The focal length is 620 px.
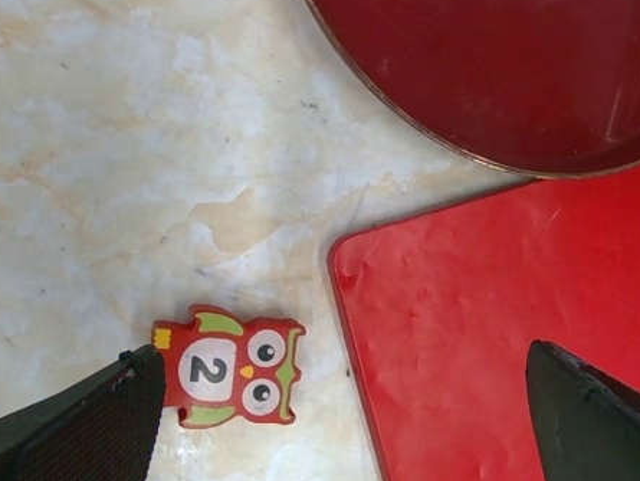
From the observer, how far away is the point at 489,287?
1.070 feet

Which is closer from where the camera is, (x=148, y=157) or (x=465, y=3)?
(x=148, y=157)

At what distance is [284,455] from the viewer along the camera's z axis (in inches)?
12.20

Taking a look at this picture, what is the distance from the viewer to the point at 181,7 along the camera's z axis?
0.956 feet

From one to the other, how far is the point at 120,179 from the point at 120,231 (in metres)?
0.023

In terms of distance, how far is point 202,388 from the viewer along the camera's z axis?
0.922ft

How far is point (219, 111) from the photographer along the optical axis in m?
0.297

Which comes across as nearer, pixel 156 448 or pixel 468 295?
pixel 156 448

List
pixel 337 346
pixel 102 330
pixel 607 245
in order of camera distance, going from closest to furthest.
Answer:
1. pixel 102 330
2. pixel 337 346
3. pixel 607 245

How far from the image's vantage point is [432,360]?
0.320 meters

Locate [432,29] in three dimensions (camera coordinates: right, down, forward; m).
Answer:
(0.057, -0.106, 0.318)

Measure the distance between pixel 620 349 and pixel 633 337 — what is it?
0.011 meters

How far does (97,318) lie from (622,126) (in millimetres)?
295

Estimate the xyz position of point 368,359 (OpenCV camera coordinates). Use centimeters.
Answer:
(2.5, 6.0, 31.1)

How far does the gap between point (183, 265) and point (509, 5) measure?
8.46 inches

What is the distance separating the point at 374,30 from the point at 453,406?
0.196m

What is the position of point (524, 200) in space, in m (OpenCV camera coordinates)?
(0.109, -0.021, 0.329)

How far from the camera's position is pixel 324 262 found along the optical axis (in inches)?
12.26

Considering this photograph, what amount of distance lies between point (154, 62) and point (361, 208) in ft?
0.388

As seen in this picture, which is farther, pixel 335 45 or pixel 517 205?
pixel 517 205

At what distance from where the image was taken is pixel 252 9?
0.299 m

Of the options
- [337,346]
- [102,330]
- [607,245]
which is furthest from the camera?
[607,245]

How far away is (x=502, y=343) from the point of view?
0.329 meters
